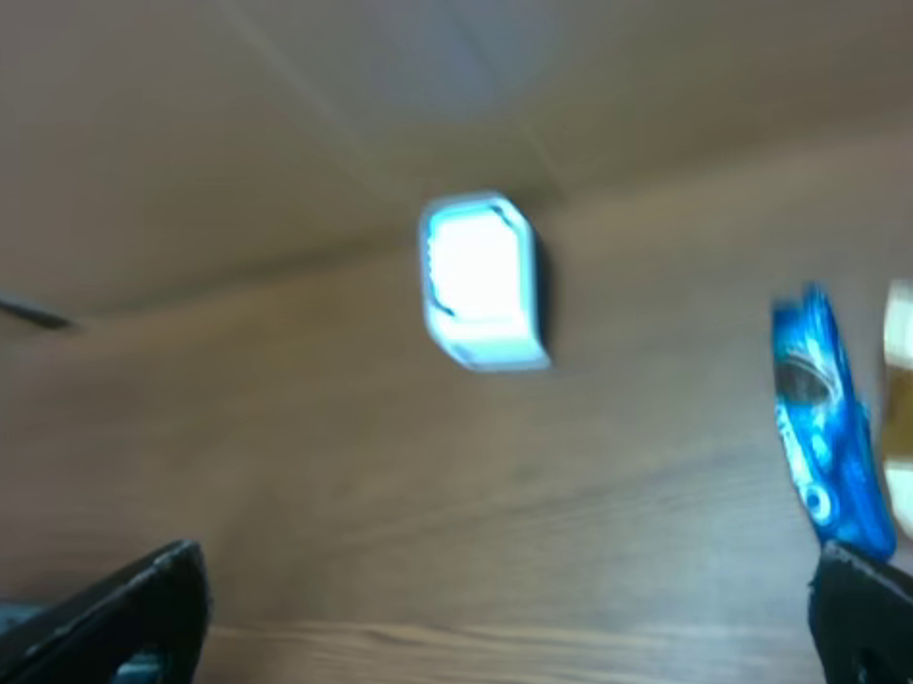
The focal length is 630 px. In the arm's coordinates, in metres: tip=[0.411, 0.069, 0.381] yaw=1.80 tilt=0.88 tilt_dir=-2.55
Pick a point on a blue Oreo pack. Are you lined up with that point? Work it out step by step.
Blue Oreo pack: at (823, 415)
Going straight down, the gripper lands at: (732, 589)
Error right in the image ≈ 0.073 m
Error up in the image ≈ 0.111 m
Image right, in the arm's axes = (cos(yaw), sin(yaw)) = (cos(1.80), sin(1.80)) = (-0.227, 0.974)
Image up, in the arm's axes = (-sin(yaw), cos(yaw)) = (-0.974, -0.227)
Move = error right × image right + error up × image up = 0.073 × (-0.227, 0.974) + 0.111 × (-0.974, -0.227) = (-0.125, 0.046) m
Target = tip + move = (0.411, 0.069) + (-0.125, 0.046) = (0.286, 0.115) m
Length of the move = √((-0.125)² + 0.046²) = 0.133 m
Lined up (within 0.02 m)? 0.133 ≥ 0.02, so no
